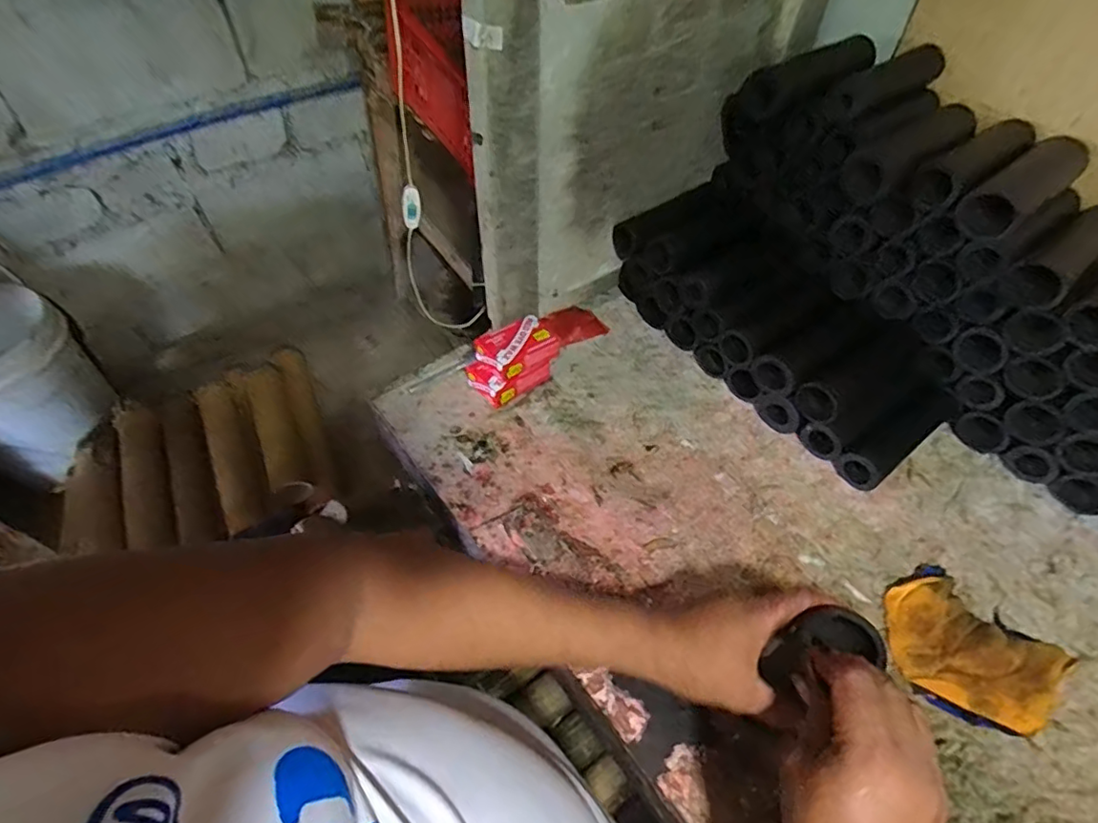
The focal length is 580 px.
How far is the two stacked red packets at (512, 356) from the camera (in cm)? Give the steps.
Endpoints: (469, 385), (554, 335)
Real size ≈ 12.7 cm
Apparent size = √((554 - 469)² + (385 - 335)²) = 99 px
Distance = focal length · real size / apparent size = 580 · 12.7 / 99 = 74.4 cm
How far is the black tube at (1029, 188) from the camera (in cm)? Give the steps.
Endpoints: (963, 233), (1084, 143)
Real size ≈ 16.4 cm
Apparent size = √((1084 - 963)² + (233 - 143)²) = 151 px
Distance = focal length · real size / apparent size = 580 · 16.4 / 151 = 63.0 cm
